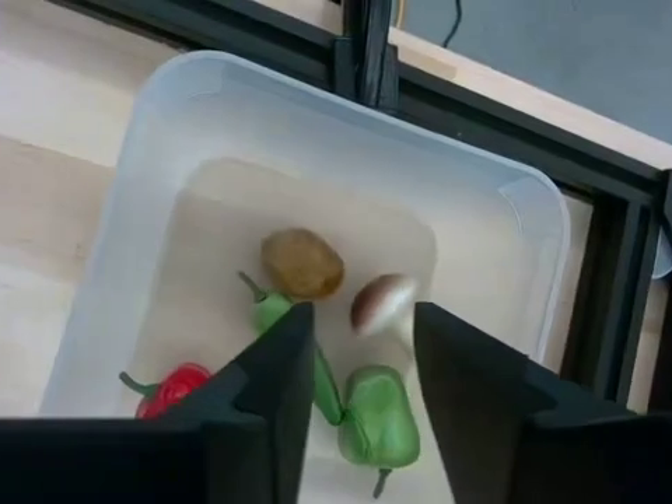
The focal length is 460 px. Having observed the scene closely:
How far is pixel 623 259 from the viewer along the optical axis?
8.07 inches

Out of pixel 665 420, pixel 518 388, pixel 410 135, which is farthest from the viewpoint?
pixel 410 135

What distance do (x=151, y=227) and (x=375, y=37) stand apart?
108mm

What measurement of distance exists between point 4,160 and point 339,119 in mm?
122

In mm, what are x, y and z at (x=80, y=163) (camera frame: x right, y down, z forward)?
(-94, -33, 166)

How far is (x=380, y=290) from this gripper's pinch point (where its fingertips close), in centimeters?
7.3

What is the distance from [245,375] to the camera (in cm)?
6.9

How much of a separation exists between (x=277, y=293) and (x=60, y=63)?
0.382 feet

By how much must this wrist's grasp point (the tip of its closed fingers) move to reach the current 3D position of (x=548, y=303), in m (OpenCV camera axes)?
(0.057, -0.001, 0.034)

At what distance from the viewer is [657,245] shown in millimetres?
209

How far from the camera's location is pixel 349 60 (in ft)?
0.547

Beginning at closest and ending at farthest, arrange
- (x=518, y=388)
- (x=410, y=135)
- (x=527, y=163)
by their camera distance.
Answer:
(x=518, y=388) → (x=410, y=135) → (x=527, y=163)

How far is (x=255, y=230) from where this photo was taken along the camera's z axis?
0.179 meters

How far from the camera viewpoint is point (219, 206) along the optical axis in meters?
0.175

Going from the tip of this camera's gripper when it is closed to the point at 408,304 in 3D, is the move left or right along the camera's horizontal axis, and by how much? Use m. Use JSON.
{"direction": "right", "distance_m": 0.020}

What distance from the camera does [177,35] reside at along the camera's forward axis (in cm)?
16.8

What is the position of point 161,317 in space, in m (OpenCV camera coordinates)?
(-0.065, 0.024, 0.170)

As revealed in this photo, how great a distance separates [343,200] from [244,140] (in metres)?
0.046

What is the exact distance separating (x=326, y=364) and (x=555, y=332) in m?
0.112

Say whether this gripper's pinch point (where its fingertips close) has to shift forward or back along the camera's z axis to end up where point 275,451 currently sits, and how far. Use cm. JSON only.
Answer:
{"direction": "back", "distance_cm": 5.4}

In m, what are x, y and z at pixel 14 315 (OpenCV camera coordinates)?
(-0.114, 0.023, 0.159)

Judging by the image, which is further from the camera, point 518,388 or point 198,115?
point 198,115

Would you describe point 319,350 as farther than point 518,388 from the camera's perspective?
Yes

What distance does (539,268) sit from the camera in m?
0.155

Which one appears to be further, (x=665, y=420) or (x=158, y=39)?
(x=158, y=39)

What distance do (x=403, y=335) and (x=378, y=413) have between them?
3.5 centimetres

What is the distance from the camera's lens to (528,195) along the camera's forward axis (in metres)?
0.150
